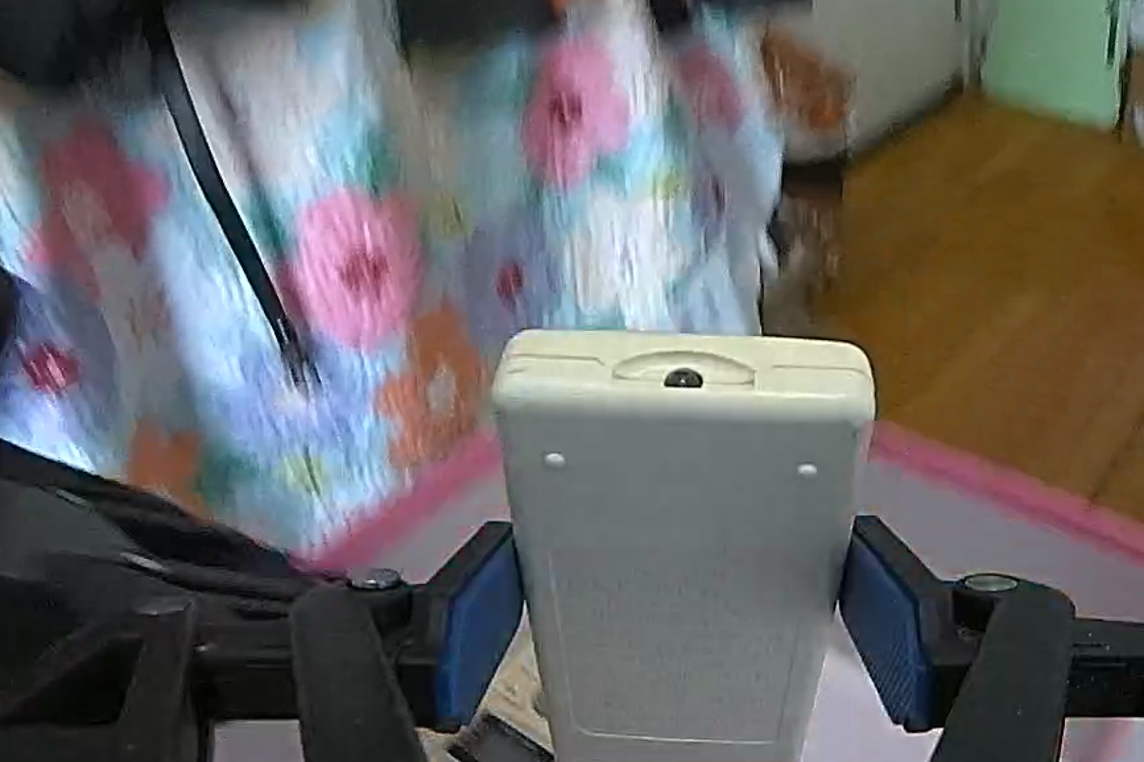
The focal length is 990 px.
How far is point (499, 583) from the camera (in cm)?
11.7
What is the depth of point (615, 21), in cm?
106.0
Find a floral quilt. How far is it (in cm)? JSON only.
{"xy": [375, 252], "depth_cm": 86.4}
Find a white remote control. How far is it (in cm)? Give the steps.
Pixel: (685, 542)
Edges: (523, 573), (841, 573)
Size in the image = 841 - 523 = 318 px
True size ~ 4.1 cm
Depth = focal length * true size / size in the image = 990 * 4.1 / 318 = 12.8 cm
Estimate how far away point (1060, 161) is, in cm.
206.9
